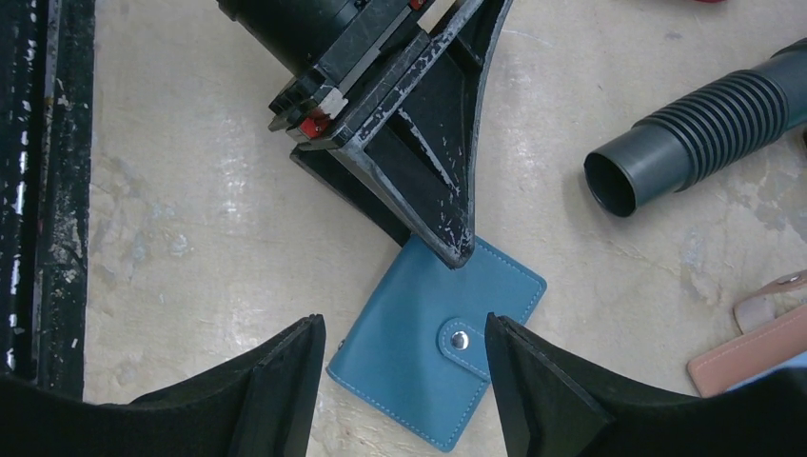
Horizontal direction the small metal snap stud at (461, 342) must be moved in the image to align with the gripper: left.
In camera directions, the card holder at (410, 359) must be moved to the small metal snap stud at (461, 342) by 26 millimeters to the right, 8 millimeters up and 2 millimeters forward.
